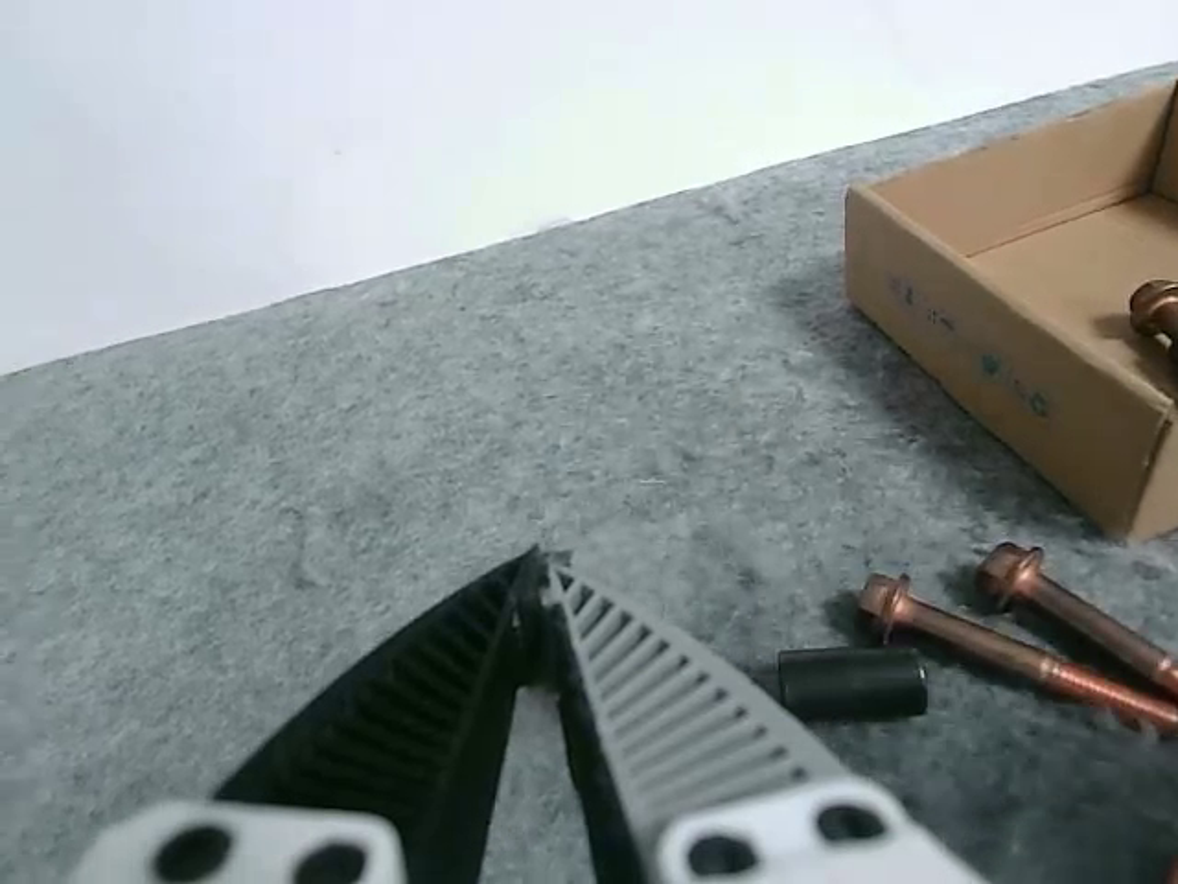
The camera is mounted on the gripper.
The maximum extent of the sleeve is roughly 3.4 centimetres.
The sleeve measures 1.7 centimetres across.
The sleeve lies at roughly 20.0 centimetres from the camera.
